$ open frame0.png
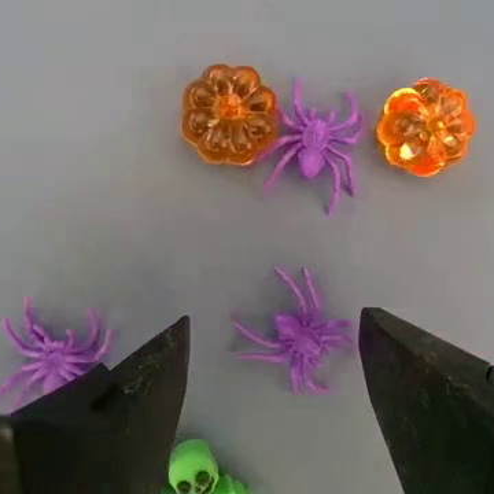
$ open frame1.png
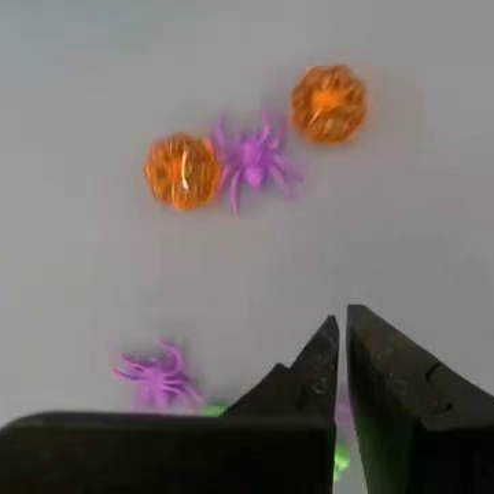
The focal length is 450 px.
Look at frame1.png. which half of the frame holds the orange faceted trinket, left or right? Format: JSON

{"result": "right"}

